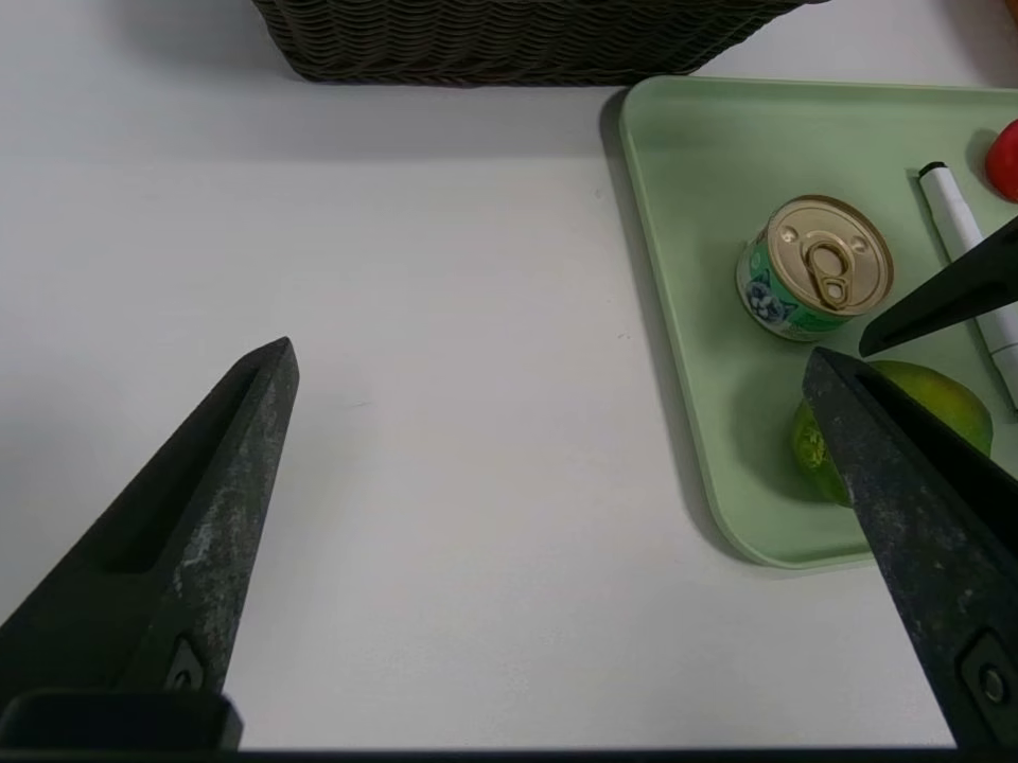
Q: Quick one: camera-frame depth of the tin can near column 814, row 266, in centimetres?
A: Approximately 31.8 centimetres.
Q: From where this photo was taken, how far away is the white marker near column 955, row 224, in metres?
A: The white marker near column 955, row 224 sits about 0.376 metres away.
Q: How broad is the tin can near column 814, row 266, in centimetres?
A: Looks like 7.5 centimetres.
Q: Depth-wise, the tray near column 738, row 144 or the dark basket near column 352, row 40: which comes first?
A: The dark basket is in front.
